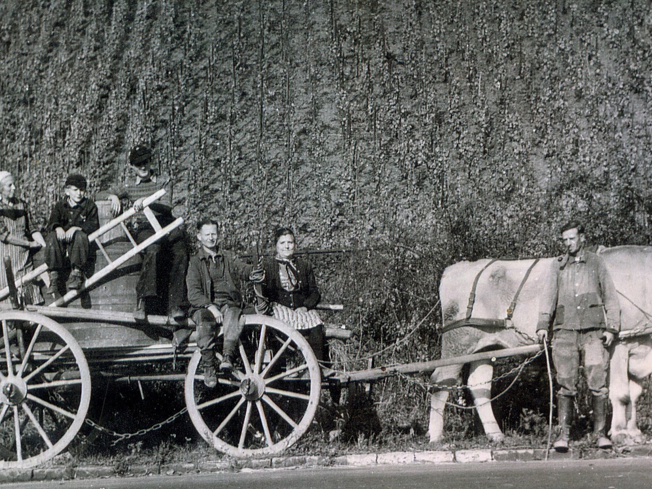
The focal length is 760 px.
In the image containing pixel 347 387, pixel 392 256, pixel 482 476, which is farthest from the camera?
pixel 392 256

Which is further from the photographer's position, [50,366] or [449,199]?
[449,199]

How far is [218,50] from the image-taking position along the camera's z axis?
34.0ft

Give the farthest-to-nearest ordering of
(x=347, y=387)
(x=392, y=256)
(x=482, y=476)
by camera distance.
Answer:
(x=392, y=256) > (x=347, y=387) > (x=482, y=476)

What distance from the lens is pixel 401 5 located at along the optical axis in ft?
33.7

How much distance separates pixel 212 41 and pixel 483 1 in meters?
3.72

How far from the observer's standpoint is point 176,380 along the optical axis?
687 cm

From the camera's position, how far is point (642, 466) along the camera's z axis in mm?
6014

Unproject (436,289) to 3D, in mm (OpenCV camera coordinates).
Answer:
(1260, 515, 8700)

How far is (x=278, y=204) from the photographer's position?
9.96 meters

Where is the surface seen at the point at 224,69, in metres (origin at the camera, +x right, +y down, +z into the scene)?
(-1.38, -2.37, 10.36)

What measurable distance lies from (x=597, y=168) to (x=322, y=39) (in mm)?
3945

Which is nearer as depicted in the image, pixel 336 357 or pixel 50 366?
pixel 50 366

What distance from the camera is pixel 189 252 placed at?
7699 millimetres

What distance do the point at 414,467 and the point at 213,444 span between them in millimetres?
1667

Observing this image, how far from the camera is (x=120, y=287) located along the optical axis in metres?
6.95

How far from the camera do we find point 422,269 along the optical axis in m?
8.89

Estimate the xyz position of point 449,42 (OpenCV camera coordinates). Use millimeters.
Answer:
(1651, -2705, 10184)

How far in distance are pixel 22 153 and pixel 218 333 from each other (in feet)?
16.5

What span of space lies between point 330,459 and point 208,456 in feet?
3.65

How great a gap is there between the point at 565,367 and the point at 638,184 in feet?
12.1

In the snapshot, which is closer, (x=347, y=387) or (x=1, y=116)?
(x=347, y=387)

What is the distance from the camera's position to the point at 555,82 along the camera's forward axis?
32.7 feet
